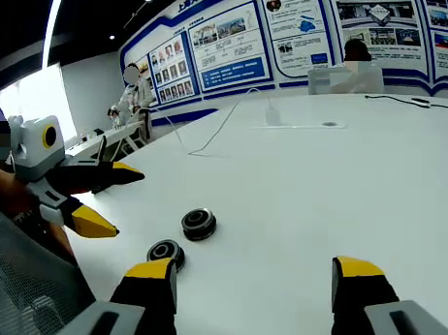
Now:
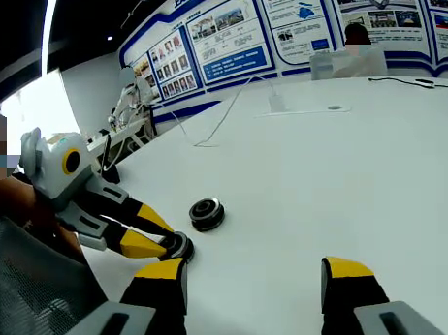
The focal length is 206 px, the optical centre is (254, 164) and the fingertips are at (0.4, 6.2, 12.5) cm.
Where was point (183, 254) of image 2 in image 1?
[173, 260]
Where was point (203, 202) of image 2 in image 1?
[195, 212]
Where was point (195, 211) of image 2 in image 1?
[187, 221]
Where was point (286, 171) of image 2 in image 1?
[279, 186]
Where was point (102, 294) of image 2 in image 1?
[92, 297]
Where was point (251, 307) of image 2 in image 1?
[245, 319]
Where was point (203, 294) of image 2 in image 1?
[194, 304]
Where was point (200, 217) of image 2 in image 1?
[192, 227]
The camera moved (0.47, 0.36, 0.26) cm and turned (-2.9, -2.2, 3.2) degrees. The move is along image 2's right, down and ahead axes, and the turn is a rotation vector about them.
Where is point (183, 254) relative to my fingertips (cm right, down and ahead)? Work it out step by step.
Match in image 1: (173, 260)
Lens distortion: too large to triangulate
Estimated depth: about 18.6 cm
Right of the camera: about -7.2 cm
Down from the camera: about 9.2 cm
Offset = (right, down, depth) - fingertips = (-7.2, 9.2, 18.6) - (0.4, 6.2, 12.5) = (-7.6, 3.0, 6.1) cm
Would closing now pinch that exact spot? no
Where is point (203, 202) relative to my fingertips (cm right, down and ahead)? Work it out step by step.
Match in image 1: (195, 212)
Lens distortion: small
With the camera's turn undone = (195, 212) rotated by (2.9, 2.2, -3.2) degrees = (206, 204)
Shift in x = 206 - 203 = 3 px, too small to triangulate
Estimated depth: about 25.0 cm
Right of the camera: about -6.4 cm
Down from the camera: about 4.8 cm
Offset = (right, down, depth) - fingertips = (-6.4, 4.8, 25.0) - (0.4, 6.2, 12.5) = (-6.8, -1.4, 12.5) cm
Would closing now pinch that exact spot? no
